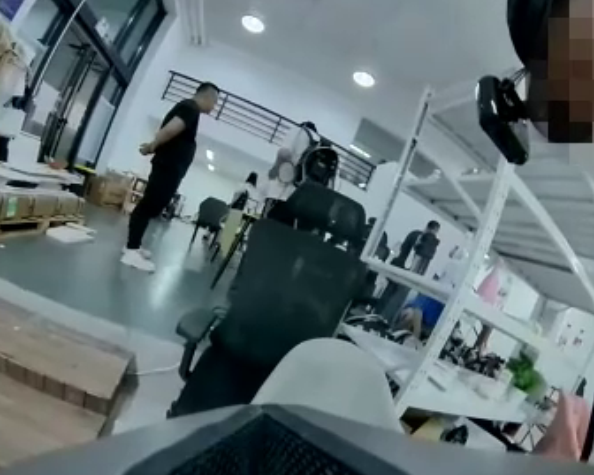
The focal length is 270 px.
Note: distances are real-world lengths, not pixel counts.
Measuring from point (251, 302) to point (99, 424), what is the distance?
2.456ft

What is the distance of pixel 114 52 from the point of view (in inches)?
137.17

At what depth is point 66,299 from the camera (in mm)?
984

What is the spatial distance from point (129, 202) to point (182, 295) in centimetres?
402.7

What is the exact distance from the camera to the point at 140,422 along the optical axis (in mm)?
832

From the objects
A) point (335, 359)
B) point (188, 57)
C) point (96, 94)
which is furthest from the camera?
point (188, 57)

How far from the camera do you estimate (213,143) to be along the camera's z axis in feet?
20.282

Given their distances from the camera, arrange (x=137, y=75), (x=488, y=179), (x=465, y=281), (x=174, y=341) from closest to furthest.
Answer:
1. (x=465, y=281)
2. (x=488, y=179)
3. (x=174, y=341)
4. (x=137, y=75)

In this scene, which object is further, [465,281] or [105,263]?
[105,263]

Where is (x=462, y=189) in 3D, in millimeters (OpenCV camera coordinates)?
(596, -182, 909)

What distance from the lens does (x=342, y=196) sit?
1.116 m

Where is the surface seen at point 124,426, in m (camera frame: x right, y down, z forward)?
(-0.686, 0.760, 0.769)

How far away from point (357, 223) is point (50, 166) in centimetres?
257.5

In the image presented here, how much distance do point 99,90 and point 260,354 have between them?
5.170 m

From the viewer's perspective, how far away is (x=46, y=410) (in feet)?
1.808

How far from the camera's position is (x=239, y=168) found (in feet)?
20.768

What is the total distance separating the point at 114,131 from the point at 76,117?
3.779 feet

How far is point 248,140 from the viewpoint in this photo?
6351mm

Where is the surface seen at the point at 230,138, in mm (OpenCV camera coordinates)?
(-1558, -2448, 6252)

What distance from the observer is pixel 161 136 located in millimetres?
1800

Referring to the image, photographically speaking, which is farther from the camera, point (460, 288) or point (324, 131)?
point (324, 131)

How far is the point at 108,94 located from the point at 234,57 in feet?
10.840
